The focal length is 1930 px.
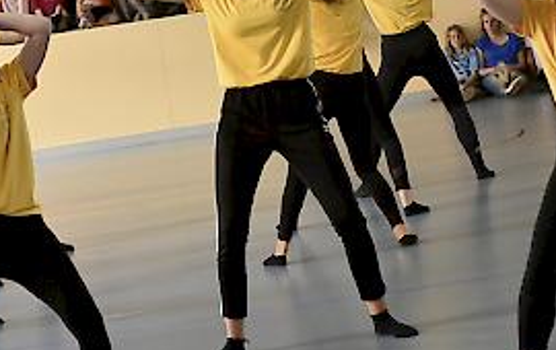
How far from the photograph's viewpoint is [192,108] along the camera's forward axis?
56.7ft

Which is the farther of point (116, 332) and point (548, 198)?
point (116, 332)

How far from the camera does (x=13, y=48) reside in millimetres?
16847

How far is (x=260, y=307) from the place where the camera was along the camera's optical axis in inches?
301

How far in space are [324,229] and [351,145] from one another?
729 millimetres

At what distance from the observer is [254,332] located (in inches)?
281

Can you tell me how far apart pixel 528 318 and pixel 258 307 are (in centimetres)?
235

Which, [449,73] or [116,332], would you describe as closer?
[116,332]

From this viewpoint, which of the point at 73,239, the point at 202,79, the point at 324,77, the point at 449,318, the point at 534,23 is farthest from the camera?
the point at 202,79

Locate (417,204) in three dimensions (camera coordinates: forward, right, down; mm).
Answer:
(9745, 696, 150)

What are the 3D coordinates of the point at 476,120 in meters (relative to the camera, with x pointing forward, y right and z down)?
(14.25, 1.45, -0.40)

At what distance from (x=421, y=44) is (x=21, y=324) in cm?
294

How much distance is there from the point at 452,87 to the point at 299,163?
387cm

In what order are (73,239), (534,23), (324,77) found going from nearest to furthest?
(534,23)
(324,77)
(73,239)

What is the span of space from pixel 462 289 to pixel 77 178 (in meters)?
8.03

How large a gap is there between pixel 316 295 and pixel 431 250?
0.89 meters

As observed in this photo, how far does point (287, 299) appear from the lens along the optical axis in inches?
305

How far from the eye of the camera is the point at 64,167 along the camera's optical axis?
16277 millimetres

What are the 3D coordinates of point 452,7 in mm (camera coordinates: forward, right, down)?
(16991, 1516, -1466)

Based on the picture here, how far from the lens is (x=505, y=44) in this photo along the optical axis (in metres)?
16.4

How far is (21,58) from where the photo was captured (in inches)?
235

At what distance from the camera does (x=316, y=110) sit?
6548mm

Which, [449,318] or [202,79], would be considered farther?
[202,79]
